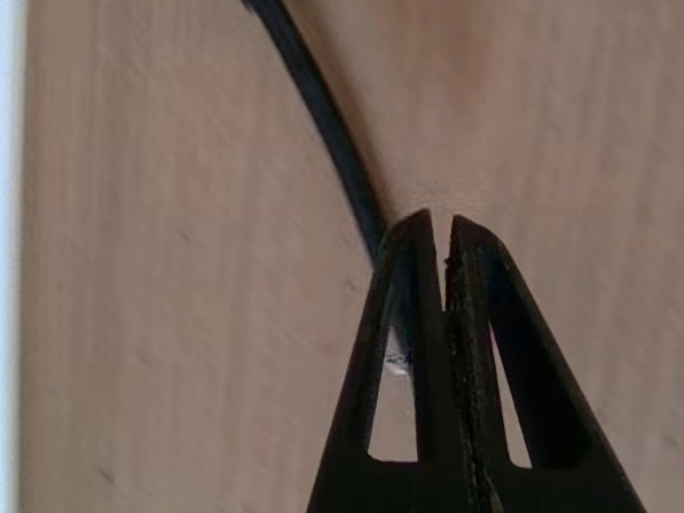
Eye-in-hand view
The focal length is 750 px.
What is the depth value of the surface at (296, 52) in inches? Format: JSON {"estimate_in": 5.6}
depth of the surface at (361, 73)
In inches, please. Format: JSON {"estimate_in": 5.6}
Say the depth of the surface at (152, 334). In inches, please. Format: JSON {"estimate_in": 6.5}
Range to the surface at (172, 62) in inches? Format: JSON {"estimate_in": 6.0}
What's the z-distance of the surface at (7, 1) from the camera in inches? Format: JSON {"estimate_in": 6.2}
